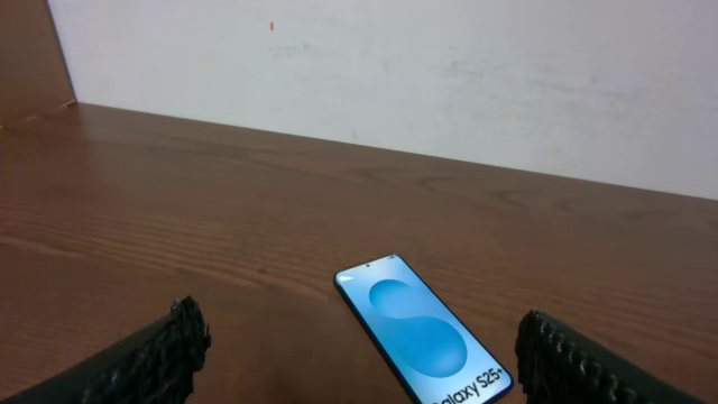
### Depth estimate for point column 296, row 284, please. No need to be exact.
approximately 0.33m

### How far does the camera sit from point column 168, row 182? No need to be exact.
approximately 0.45m

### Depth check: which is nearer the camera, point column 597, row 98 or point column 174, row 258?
point column 174, row 258

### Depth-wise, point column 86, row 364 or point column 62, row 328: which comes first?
point column 86, row 364

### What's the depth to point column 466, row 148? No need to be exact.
approximately 0.61m

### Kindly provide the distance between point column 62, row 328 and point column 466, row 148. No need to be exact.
approximately 0.55m

